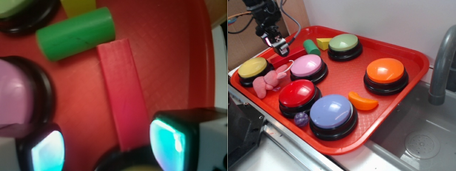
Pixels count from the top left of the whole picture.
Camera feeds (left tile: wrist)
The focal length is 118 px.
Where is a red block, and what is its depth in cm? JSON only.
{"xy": [123, 99], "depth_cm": 9.8}
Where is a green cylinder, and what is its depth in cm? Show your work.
Location: (77, 33)
Edge pixels: (70, 18), (82, 51)
Span in the image = √((82 - 70)² + (51 - 18)²) = 35 px
Physical span ≈ 2.9 cm
Distance from the camera = focal length × physical span / span in the image = 118 × 2.9 / 35 = 9.8 cm
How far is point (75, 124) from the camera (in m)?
0.109
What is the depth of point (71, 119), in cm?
10.9
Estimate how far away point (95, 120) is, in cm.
11.0
